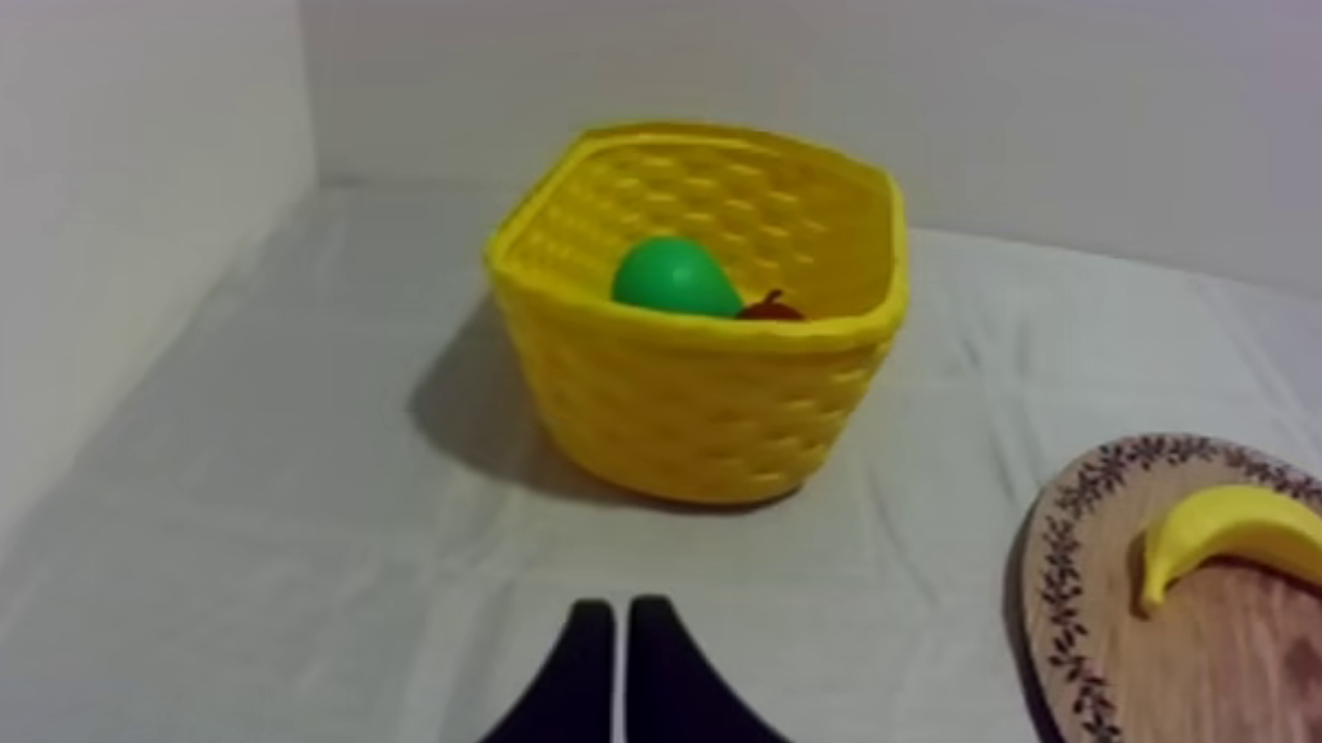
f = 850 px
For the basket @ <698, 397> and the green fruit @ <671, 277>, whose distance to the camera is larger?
The green fruit is the farther one.
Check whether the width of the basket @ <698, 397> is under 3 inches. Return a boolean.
false
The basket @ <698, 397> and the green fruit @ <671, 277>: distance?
Looks like 4.2 inches.
